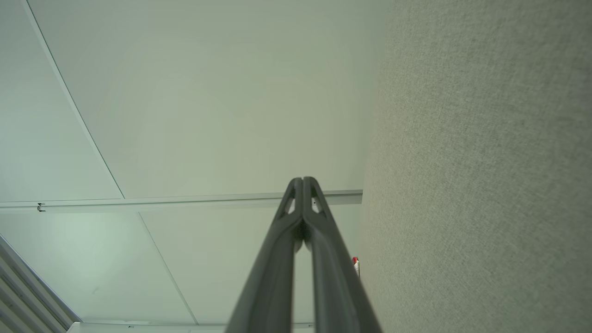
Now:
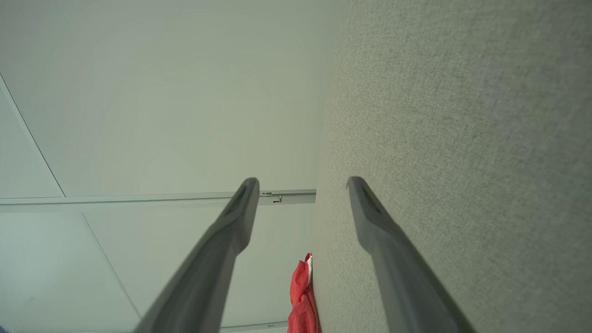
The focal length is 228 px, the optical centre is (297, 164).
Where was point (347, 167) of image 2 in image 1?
[410, 171]
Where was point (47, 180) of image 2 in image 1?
[109, 183]
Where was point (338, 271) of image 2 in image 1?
[398, 283]
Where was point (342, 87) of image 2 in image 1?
[401, 83]
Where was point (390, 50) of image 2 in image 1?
[473, 39]
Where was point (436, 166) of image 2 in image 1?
[549, 177]
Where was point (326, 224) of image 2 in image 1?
[379, 230]
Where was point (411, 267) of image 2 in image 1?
on the gripper
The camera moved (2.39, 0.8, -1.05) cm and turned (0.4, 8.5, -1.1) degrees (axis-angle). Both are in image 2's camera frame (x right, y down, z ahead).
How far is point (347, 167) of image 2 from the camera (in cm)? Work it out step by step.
In image 1: (410, 171)
Lens distortion: small
Without the rotation = (410, 171) rotated by (-0.4, -8.5, 1.1) degrees = (370, 174)
Shift in x = 370 − 347 = 23 px
Pixels from centre = 370 − 297 = 73 px
Depth = (focal length × move right − pixels from centre × move ahead) / shift = (228 × 2.39 − 73 × (-1.05)) / 23 = (544.92 − (-76.65)) / 23 = 621.57 / 23 = 27.0 cm
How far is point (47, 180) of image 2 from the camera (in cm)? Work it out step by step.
In image 1: (109, 183)
Lens distortion: too large to triangulate
Depth by eye ≈ 68.8 cm
